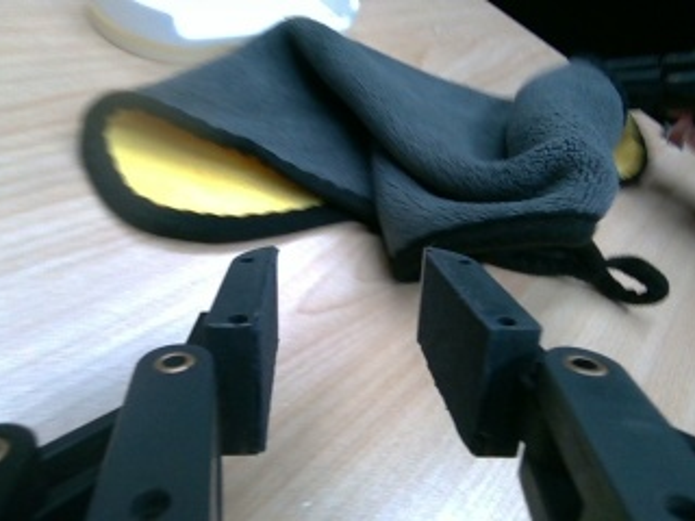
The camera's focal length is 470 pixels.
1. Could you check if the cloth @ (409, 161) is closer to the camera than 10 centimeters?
No.
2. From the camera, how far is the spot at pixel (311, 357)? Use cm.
About 15.4 centimeters.
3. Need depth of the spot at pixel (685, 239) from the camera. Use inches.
About 13.7 inches.
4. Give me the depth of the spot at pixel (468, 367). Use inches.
About 3.2 inches.
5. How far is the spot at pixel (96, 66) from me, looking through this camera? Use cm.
About 19.7 centimeters.
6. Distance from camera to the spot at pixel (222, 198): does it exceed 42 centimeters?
No.
